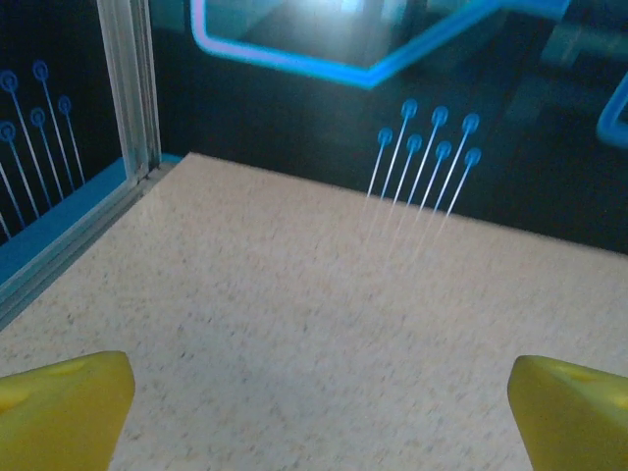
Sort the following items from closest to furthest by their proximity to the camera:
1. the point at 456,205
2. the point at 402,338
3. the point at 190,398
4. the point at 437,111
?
the point at 190,398 < the point at 402,338 < the point at 437,111 < the point at 456,205

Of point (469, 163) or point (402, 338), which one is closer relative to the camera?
point (402, 338)

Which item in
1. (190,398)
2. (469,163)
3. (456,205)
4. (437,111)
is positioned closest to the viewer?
(190,398)

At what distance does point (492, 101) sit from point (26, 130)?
0.486 metres

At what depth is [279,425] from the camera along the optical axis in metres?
0.263

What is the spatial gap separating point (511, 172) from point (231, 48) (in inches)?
14.70

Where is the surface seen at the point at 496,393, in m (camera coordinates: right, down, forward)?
(0.149, 0.130, 0.310)

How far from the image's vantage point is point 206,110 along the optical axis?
0.503 m

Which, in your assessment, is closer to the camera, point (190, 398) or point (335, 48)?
point (190, 398)

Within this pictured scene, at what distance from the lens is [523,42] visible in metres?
0.391

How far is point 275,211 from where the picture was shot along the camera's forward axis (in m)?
0.460

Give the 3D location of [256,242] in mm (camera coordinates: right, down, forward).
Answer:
(-62, 8, 411)

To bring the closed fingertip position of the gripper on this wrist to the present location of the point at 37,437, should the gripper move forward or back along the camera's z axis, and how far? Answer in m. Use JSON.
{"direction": "back", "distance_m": 0.029}

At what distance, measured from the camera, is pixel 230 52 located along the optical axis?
0.454m

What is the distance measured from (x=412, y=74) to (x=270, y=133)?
0.626 feet

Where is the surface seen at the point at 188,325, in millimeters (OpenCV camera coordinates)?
(-104, 75, 316)

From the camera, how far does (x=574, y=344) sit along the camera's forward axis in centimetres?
36.5

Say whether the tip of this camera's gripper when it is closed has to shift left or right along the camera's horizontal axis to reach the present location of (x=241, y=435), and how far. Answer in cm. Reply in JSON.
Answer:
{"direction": "left", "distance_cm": 5.0}

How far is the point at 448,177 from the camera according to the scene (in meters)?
0.488

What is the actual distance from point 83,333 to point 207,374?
0.341 feet

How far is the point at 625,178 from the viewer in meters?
0.449

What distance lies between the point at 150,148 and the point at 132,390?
1.639ft

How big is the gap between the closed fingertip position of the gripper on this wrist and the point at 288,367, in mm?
219

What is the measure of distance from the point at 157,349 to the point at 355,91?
1.142 feet

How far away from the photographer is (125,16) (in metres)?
0.424

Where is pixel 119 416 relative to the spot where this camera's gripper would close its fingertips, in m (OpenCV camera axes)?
(-0.047, 0.008, -0.004)

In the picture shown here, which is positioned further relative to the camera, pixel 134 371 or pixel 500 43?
pixel 500 43
